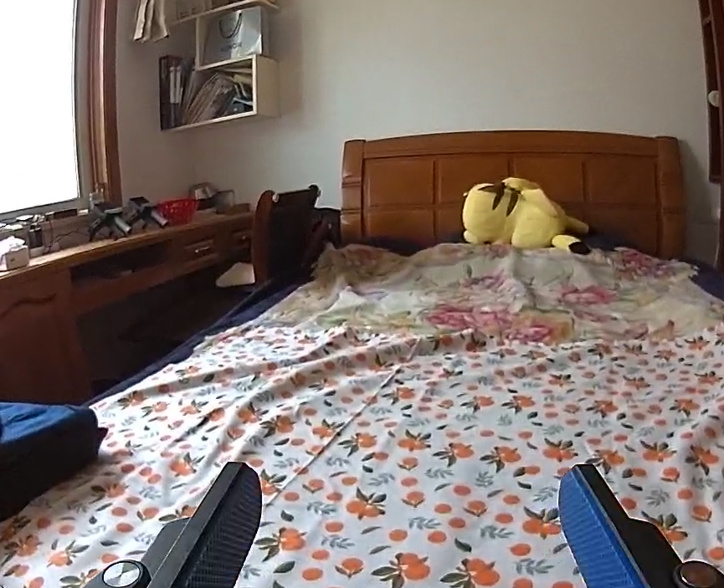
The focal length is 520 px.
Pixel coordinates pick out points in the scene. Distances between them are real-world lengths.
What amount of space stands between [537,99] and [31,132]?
7.050 feet

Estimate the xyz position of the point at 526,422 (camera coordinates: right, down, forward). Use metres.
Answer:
(0.218, 0.170, 0.670)

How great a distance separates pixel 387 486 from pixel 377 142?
1.844 m

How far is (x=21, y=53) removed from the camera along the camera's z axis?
1810 millimetres

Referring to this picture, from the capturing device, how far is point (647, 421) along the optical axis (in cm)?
62.1

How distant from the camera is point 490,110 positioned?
206.3cm

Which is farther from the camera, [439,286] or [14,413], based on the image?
[439,286]

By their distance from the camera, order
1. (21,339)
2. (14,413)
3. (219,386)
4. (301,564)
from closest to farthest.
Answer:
(301,564) < (14,413) < (219,386) < (21,339)

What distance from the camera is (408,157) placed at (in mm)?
2152

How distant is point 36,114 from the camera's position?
1944 mm

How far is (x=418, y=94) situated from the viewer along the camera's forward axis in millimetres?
2141

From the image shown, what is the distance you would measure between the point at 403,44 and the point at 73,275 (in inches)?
63.50

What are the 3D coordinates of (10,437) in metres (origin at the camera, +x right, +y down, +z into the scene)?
(-0.449, 0.166, 0.548)

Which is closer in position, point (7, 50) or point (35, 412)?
point (35, 412)

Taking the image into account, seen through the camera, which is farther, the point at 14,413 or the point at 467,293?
the point at 467,293

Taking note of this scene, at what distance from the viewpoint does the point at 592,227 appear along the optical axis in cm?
195.1

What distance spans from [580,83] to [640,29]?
0.375m

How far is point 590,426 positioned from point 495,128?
170.0 cm

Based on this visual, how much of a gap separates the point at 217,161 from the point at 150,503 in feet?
7.154

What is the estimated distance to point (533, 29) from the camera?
193.7cm

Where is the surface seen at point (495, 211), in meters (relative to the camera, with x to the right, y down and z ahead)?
(0.503, -0.321, 1.971)

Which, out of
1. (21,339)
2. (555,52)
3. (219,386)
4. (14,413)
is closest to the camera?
(14,413)

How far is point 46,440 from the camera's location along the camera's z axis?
58.9 centimetres
